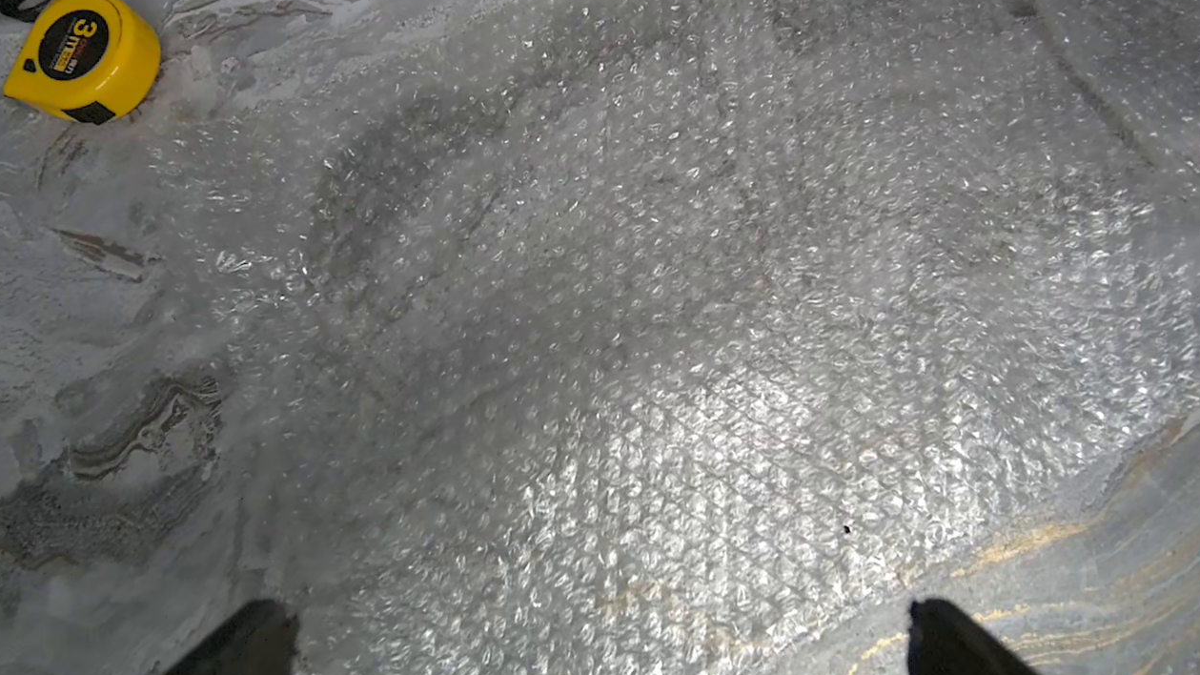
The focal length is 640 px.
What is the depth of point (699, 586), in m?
0.261
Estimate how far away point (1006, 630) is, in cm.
25.6
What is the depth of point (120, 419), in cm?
28.5
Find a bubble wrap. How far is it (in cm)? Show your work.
Position in the image: (710, 283)
Endpoints: (268, 511), (1060, 71)
Span in the image = √((1060 - 268)² + (511 - 71)²) = 906 px
True span ≈ 41.3 cm
Distance = focal length · true span / span in the image = 640 · 41.3 / 906 = 29.2 cm
